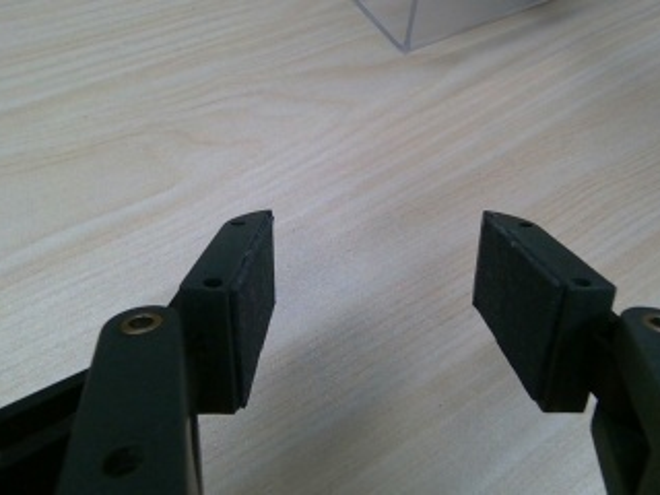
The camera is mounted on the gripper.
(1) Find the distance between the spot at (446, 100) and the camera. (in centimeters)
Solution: The camera is 17.6 centimeters from the spot at (446, 100).
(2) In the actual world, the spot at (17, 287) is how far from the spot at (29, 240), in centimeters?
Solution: It comes to 1.6 centimeters.
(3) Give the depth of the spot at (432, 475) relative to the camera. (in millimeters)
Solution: About 111 millimeters.
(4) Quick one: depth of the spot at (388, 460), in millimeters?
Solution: 112 millimeters or so.
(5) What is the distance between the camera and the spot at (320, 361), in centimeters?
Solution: Roughly 12.4 centimeters.
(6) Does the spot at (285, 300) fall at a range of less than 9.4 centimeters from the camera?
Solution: no
